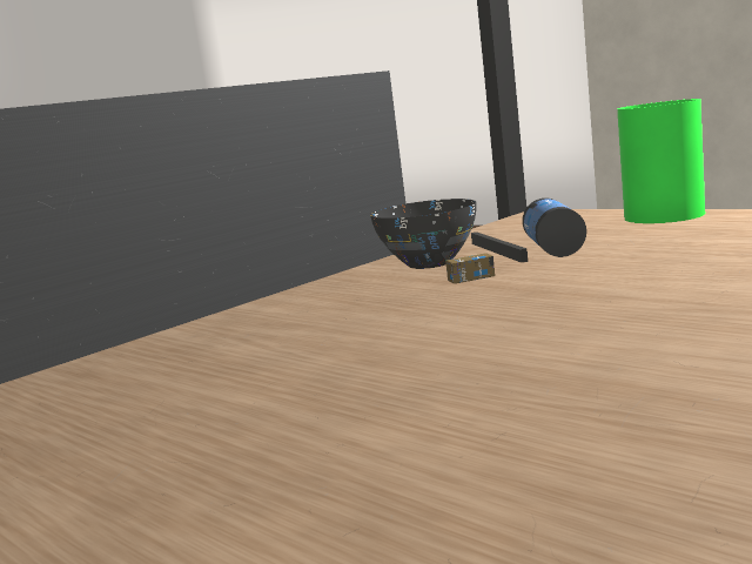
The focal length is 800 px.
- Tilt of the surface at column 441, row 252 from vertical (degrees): 38
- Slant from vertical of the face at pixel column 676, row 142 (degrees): 0
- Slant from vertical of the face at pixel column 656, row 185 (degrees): 0
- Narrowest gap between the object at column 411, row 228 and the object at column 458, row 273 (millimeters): 55
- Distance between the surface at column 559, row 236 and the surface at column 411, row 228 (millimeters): 182
